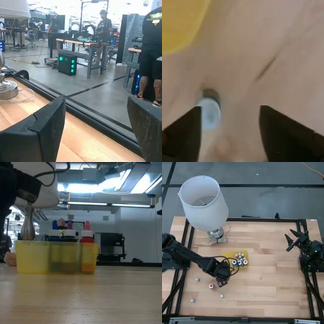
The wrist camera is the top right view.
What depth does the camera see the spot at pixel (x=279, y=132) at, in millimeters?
81 mm.
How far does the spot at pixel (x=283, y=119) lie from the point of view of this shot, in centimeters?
8.7 cm.
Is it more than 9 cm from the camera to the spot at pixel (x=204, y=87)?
Yes.
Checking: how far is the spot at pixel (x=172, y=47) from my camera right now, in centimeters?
15.2 cm.
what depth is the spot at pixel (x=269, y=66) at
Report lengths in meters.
0.169 m.
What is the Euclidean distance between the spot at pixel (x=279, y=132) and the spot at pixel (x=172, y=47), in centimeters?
11.1 cm.
